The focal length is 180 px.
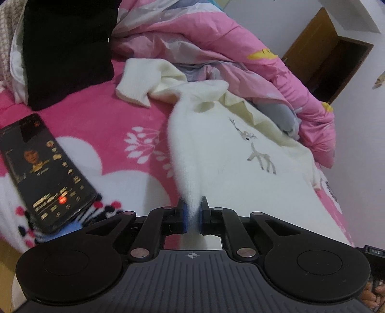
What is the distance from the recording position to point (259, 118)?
502 millimetres

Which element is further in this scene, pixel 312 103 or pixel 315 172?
pixel 312 103

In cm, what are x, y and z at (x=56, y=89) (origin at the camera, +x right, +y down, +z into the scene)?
(-21.8, -11.2, 21.2)

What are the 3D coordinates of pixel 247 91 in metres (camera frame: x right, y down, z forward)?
(0.168, -0.212, 0.516)

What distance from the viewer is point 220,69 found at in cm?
50.5

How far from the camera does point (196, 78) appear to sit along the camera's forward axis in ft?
1.680

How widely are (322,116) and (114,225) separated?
0.964 metres

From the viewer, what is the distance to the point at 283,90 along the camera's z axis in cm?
60.7

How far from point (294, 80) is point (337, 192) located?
1.213 meters

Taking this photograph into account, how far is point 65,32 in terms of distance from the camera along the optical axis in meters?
0.198

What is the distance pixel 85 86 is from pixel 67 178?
8.14 inches

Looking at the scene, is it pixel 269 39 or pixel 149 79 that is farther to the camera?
pixel 269 39

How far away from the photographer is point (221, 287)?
0.150 ft

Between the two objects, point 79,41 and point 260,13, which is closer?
point 79,41

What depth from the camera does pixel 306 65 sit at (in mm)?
1950

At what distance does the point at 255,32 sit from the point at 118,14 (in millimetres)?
2354

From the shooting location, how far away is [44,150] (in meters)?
0.157
